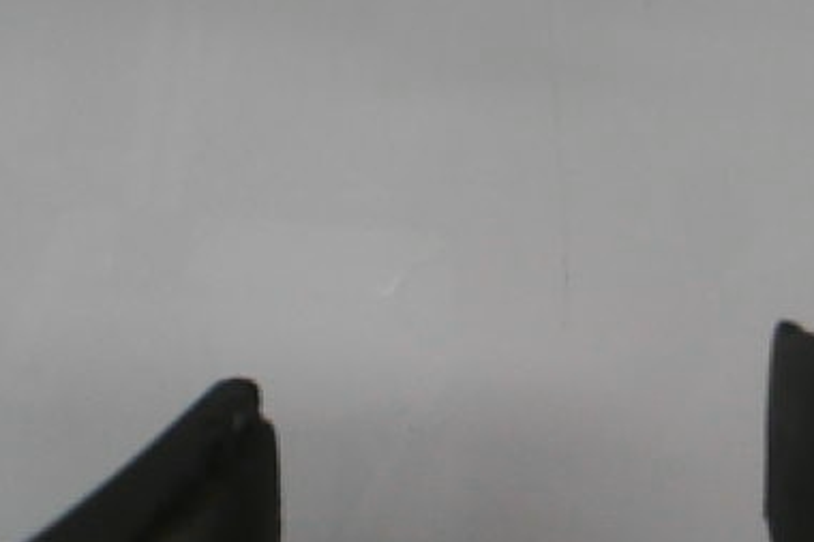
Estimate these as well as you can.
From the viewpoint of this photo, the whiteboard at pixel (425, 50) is 30.3 cm away.
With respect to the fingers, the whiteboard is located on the left.
